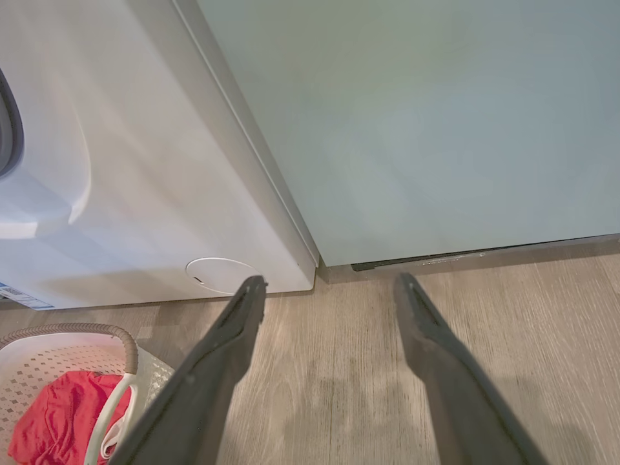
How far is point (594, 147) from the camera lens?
243 mm

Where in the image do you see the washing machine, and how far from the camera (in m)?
[126,162], 0.285 m

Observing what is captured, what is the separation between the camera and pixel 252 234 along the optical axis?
0.364 metres

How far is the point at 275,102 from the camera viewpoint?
0.760ft

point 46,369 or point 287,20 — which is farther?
point 46,369

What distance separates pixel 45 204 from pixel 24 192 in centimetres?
2.4

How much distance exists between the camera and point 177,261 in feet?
1.407

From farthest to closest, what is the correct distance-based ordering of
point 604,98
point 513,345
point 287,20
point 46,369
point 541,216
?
point 46,369 → point 513,345 → point 541,216 → point 604,98 → point 287,20

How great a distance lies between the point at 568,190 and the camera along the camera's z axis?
0.283 m

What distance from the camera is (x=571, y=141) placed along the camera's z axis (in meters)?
0.239

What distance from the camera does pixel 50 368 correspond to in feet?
1.570

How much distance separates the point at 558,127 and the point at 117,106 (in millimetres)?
339

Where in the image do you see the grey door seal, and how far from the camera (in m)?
(10, 130), 0.290 m

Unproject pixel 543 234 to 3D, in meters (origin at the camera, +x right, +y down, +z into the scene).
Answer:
(0.263, 0.003, 0.336)

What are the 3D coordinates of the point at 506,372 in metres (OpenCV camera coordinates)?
(0.233, 0.167, 0.356)

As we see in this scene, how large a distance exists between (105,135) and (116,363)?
367 millimetres

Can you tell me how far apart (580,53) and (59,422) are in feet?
2.366

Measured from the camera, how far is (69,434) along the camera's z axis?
1.469 ft

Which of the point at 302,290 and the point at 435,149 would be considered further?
the point at 302,290

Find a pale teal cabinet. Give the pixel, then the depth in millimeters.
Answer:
[462,130], 239 millimeters
